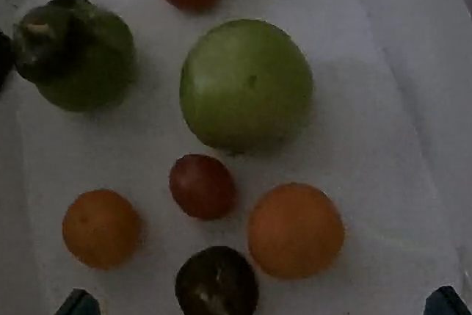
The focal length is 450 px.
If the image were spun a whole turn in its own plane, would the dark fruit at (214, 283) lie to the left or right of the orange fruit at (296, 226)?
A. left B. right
A.
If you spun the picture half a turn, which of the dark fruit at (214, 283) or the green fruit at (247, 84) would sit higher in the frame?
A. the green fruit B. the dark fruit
B.
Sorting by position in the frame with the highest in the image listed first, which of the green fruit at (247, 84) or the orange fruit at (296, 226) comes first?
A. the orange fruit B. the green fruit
B.
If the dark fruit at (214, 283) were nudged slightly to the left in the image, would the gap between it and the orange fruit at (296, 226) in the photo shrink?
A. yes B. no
B.
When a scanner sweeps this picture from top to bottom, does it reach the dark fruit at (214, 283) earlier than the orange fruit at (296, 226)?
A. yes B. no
B.
